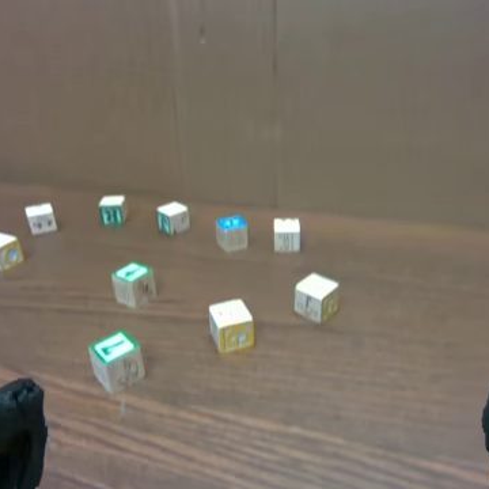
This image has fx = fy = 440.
Operator: Find the true width of the teal-lettered cube near 113,352. Use cm.
Robot: 3.7 cm
